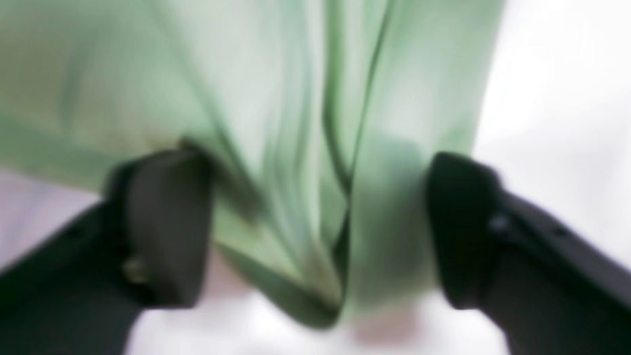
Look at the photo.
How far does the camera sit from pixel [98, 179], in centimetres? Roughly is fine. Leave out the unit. 11
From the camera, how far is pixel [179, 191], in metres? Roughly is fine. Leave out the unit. 0.09
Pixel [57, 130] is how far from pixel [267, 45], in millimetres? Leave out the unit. 68
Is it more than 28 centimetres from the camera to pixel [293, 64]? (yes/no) no
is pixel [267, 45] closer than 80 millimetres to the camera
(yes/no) no
